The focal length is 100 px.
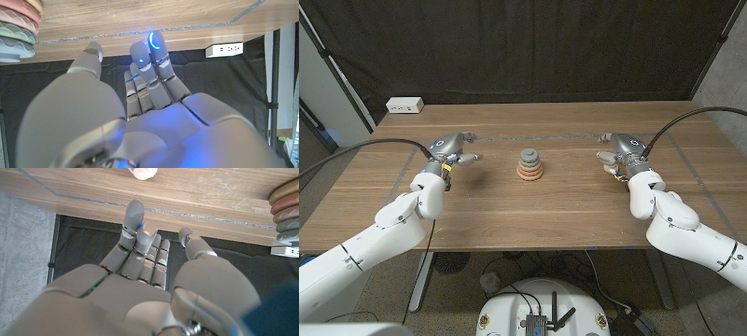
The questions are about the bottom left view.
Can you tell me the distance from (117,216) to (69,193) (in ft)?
0.583

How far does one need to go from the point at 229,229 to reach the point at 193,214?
210mm

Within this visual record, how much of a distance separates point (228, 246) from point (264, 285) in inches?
12.67

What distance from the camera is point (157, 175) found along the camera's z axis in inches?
7.72

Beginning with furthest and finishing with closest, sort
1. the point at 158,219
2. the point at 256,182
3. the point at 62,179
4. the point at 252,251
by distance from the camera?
the point at 252,251
the point at 158,219
the point at 62,179
the point at 256,182

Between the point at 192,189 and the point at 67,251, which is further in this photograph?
the point at 67,251

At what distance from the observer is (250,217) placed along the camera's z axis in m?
0.312

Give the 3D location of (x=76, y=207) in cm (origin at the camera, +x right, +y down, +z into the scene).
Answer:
(-30.7, -18.1, 42.8)

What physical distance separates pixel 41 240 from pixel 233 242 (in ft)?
3.482

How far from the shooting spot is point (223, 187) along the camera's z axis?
0.665 feet

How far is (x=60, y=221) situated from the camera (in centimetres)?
59.1

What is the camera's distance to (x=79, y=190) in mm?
288

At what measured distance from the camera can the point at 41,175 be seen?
0.246 m

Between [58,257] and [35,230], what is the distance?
15.4 cm

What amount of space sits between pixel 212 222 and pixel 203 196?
18.4cm

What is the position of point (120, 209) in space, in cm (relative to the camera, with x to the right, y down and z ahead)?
(-11.1, -15.5, 37.3)

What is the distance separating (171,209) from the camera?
326mm

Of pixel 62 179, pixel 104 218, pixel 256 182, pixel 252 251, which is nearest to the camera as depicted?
pixel 256 182

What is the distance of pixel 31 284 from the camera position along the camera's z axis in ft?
1.679

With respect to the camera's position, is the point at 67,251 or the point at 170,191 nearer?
the point at 170,191

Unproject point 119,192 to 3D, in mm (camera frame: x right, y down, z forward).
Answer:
(-81, -151, 268)

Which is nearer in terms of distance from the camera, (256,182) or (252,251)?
(256,182)

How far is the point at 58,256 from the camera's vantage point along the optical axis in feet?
1.950
